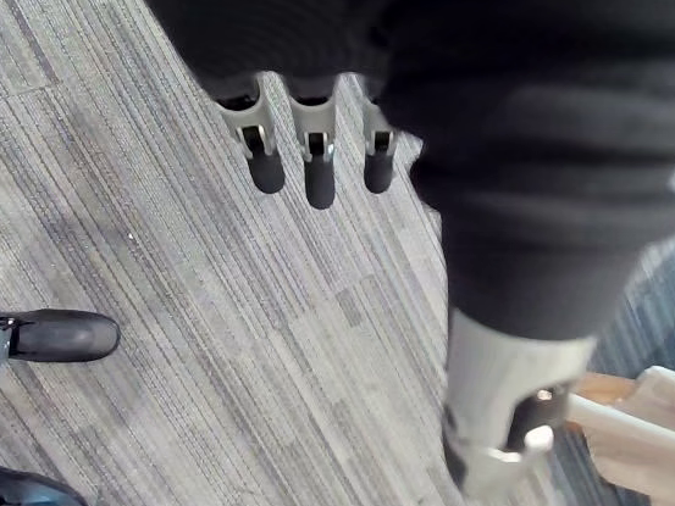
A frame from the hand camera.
the point at <255, 326> distance from the point at <344, 226> (centimetres) = 22.4
lens-to-point at <255, 326> distance (centimetres) = 58.6
farther from viewpoint the point at <545, 428> vs the point at <344, 226> = point at <344, 226>
the point at <610, 383> z distance from camera (centimetres) = 74.1
measured depth of the point at <245, 64> (centimetres) = 8.1
